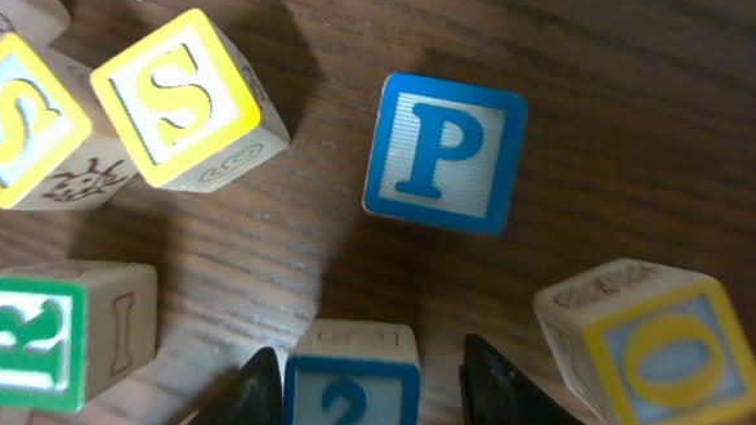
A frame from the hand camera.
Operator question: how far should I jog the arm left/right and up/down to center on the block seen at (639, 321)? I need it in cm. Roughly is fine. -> right 6, up 2
